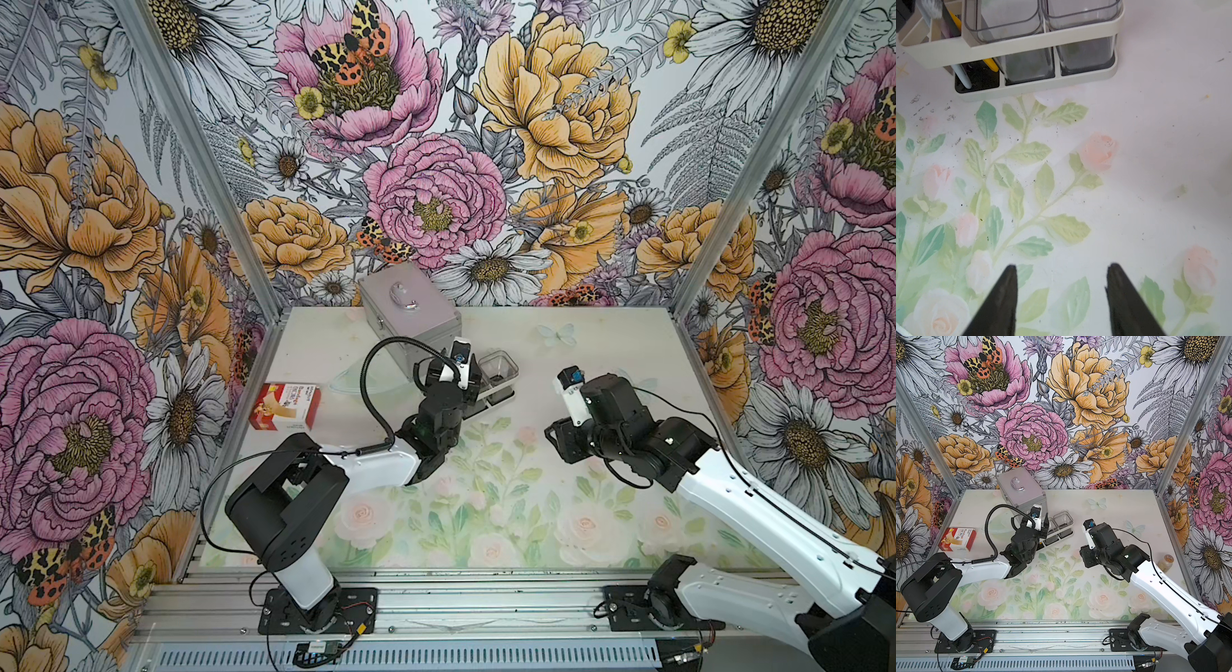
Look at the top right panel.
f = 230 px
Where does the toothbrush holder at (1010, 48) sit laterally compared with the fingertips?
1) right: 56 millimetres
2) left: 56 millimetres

2

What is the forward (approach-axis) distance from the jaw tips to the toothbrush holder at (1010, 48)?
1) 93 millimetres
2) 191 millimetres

2

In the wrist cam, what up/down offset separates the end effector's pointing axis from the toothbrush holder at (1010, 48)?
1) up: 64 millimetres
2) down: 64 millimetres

1

